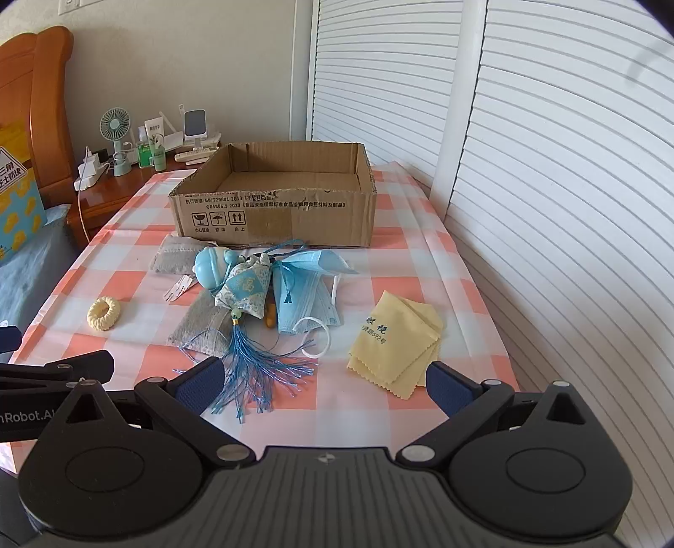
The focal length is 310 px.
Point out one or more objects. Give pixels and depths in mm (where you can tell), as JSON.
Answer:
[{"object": "small white label", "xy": [179, 289], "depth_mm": 330}, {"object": "blue tassel", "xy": [246, 293], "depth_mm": 285}, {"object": "yellow cloth", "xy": [398, 342], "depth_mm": 272}, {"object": "blue face mask", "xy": [305, 291], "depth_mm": 312}, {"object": "cream knitted ring", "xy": [104, 313]}, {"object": "light blue round toy", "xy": [212, 264], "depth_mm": 305}]

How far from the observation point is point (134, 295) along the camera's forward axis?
1.054ft

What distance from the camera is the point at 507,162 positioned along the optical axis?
36.9 centimetres

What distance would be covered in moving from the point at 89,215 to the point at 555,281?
3.141 ft

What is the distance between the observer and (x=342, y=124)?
2.799 feet

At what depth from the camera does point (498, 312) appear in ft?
1.510

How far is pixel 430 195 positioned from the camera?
1.781 feet

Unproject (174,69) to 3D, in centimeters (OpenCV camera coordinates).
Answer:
(-51.4, -74.1, 77.4)

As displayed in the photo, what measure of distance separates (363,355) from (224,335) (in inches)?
4.84

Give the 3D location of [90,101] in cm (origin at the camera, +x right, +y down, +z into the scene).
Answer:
(-79.9, -63.6, 69.1)

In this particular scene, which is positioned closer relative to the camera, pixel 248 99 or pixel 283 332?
pixel 283 332

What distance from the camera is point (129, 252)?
0.383 m

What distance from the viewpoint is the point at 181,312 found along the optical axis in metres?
0.307

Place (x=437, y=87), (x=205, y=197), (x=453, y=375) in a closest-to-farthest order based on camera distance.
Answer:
(x=453, y=375) → (x=205, y=197) → (x=437, y=87)

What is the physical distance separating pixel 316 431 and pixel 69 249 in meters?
0.803

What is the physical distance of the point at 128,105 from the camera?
77.5 cm

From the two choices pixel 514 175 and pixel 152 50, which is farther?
pixel 152 50

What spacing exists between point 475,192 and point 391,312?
29.5cm
